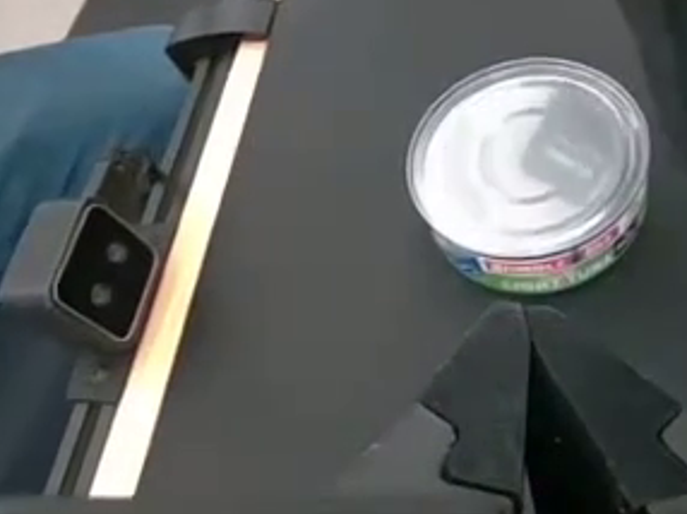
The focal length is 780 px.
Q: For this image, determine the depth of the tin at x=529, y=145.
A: 27.9 cm.
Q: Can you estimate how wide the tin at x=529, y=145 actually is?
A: 8.4 cm.
